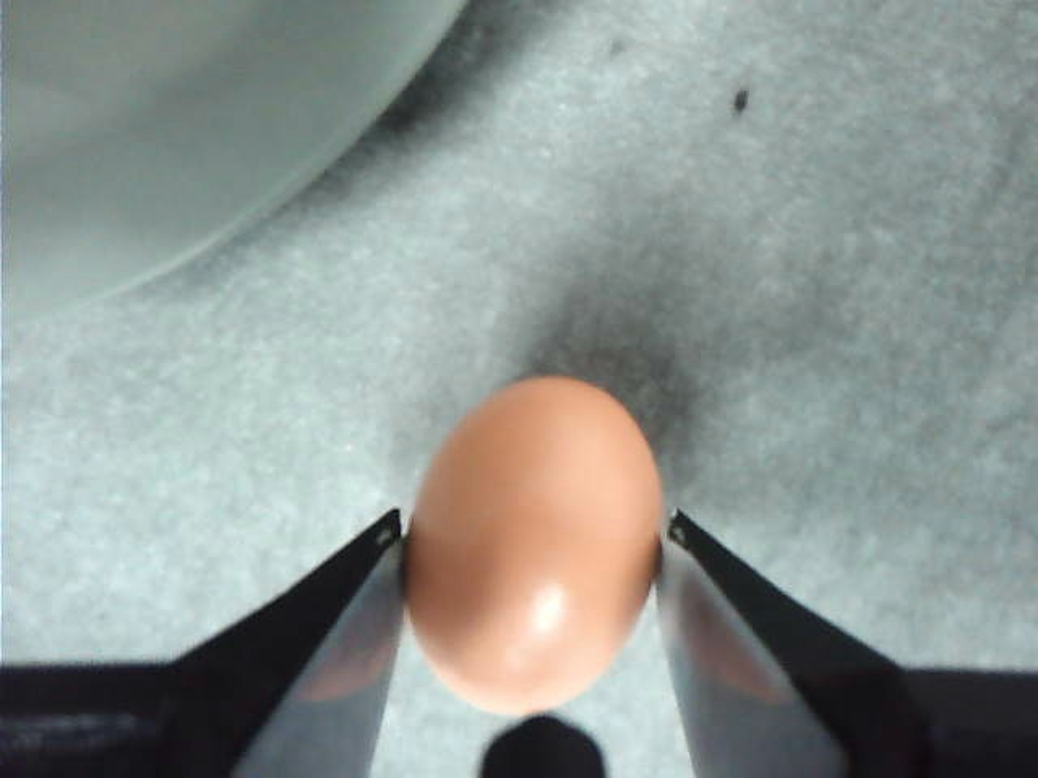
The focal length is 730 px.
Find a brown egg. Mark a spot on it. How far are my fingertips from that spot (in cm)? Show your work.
Where the fingertips would meet: pixel (531, 527), depth ≈ 13.4 cm
Brown egg: pixel (536, 535), depth ≈ 10.7 cm
Ahead = object depth − fingertip depth = 10.7 − 13.4 = -2.7 cm
Right of the fingertips ≈ 0.1 cm
Down from the fingertips ≈ -0.4 cm
Distance = √(ahead² + right² + down²) = √((-2.7)² + 0.1² + (-0.4)²) = 2.7 cm
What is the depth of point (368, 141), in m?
0.143
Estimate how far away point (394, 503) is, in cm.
15.4
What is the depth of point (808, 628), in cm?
9.0
